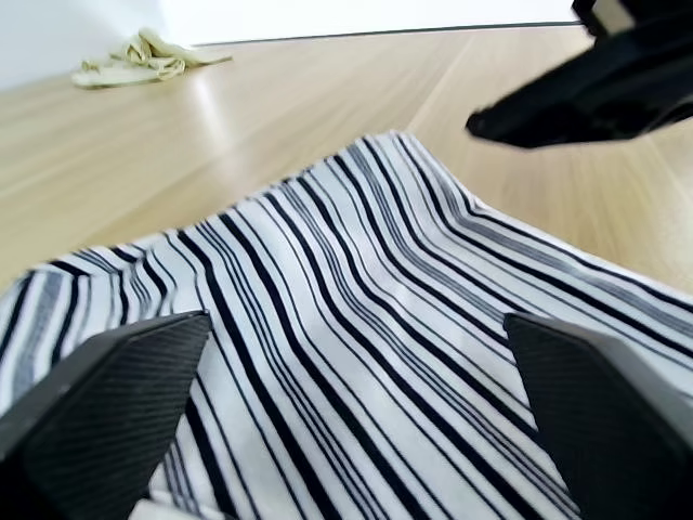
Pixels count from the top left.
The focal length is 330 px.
> is the camera less than 110 cm away from the pale crumpled cloth located at (146,60)
[A] Yes [B] No
A
> Report the depth value at the surface at (590,378).
[A] 12.6 cm [B] 6.4 cm [C] 9.0 cm
B
> the surface at (112,117) or the surface at (578,264) nearer to camera
[A] the surface at (112,117) [B] the surface at (578,264)
B
> Now determine: the surface at (297,358) or the surface at (394,117), which is farther from the camera?
[A] the surface at (297,358) [B] the surface at (394,117)
B
> What is the distance between the camera and the surface at (603,345)?
[A] 3.5 cm [B] 1.9 cm [C] 6.4 cm [D] 1.1 cm
C
